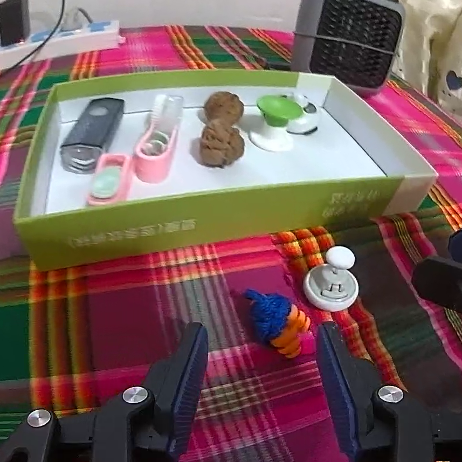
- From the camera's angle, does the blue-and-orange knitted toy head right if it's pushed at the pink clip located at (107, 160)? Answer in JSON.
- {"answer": "no"}
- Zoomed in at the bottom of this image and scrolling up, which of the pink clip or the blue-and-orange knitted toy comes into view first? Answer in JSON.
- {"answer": "the blue-and-orange knitted toy"}
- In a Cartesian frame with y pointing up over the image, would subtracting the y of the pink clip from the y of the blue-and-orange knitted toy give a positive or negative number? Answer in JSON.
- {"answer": "negative"}
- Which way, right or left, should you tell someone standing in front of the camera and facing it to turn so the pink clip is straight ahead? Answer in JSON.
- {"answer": "right"}
